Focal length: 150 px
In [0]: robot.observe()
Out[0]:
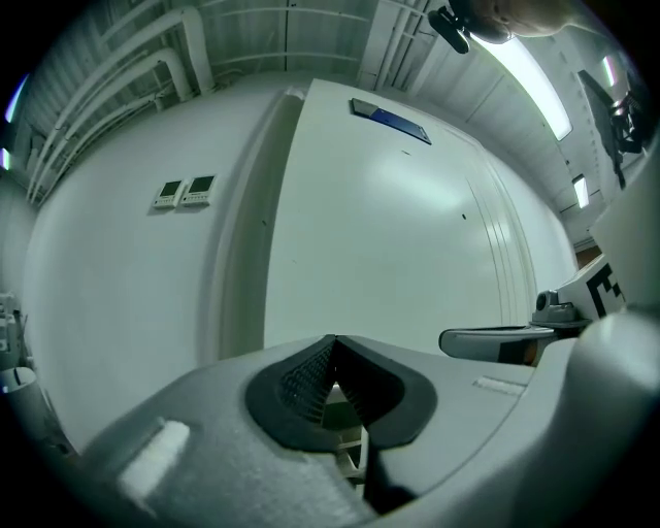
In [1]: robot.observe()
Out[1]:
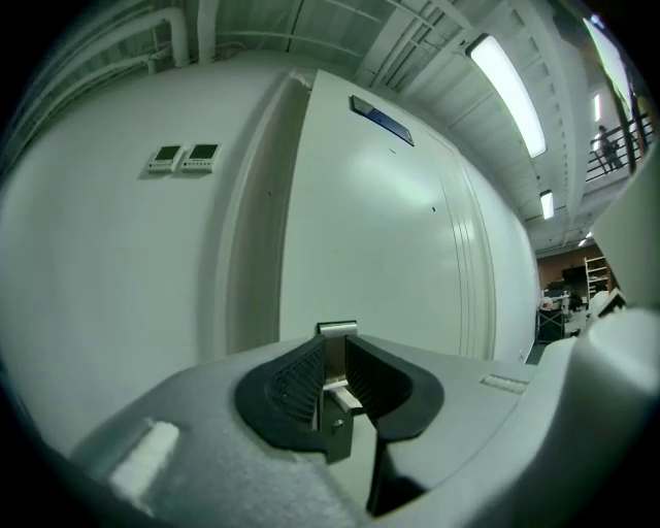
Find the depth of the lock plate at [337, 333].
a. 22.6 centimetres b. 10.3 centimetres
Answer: a. 22.6 centimetres
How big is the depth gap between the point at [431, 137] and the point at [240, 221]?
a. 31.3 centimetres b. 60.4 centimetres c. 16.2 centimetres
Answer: a. 31.3 centimetres
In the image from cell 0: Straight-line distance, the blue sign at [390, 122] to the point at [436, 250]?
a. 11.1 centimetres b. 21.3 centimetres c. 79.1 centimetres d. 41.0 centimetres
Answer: d. 41.0 centimetres
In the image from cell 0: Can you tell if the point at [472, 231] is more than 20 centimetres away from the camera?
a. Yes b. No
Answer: a. Yes
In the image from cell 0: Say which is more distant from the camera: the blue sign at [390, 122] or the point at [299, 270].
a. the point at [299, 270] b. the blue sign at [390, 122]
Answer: b. the blue sign at [390, 122]
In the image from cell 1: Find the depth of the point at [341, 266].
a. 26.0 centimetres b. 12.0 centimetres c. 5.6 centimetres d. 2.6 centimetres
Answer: a. 26.0 centimetres
